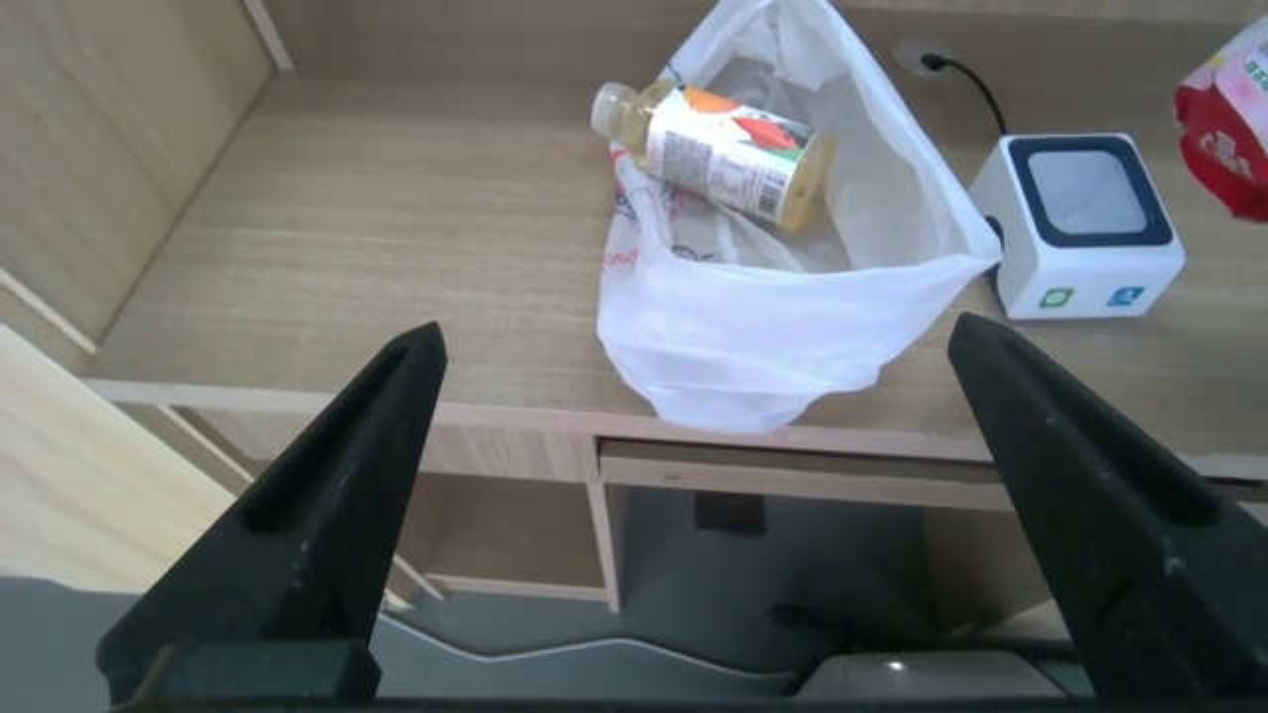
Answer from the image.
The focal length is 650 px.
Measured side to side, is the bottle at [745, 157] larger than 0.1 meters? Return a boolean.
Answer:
false
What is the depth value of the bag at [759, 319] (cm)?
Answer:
approximately 29.9 centimeters
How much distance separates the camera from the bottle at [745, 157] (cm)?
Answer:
approximately 41.8 centimeters
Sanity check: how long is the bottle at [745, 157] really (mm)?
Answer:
approximately 171 millimeters
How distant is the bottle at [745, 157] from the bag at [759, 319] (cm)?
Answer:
approximately 16.5 centimeters
